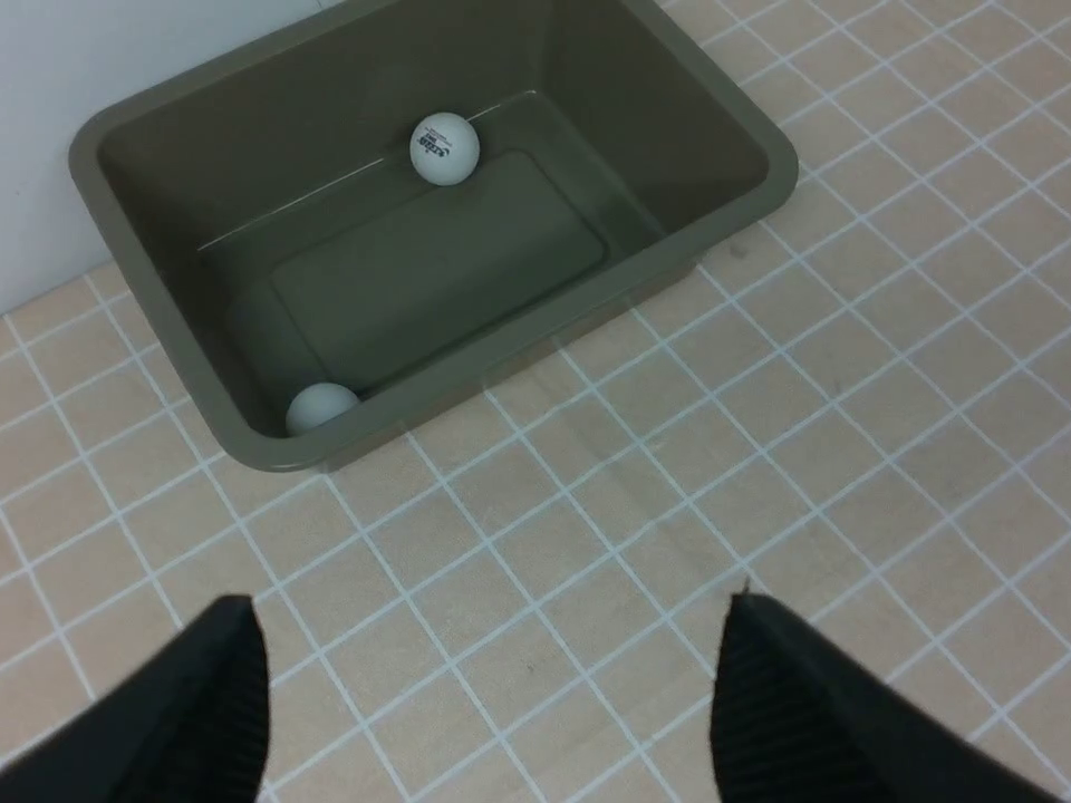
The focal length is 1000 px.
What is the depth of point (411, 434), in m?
0.53
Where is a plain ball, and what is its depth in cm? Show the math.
Pixel: (442, 141)
Opposite edges: (419, 123), (470, 175)
Size in the image = √((470 − 419)² + (175 − 123)²) = 73 px
True size ≈ 4.0 cm
Depth = focal length × true size / size in the image = 1000 × 4.0 / 73 = 54.8 cm
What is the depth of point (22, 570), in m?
0.49
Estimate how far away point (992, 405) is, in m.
0.54
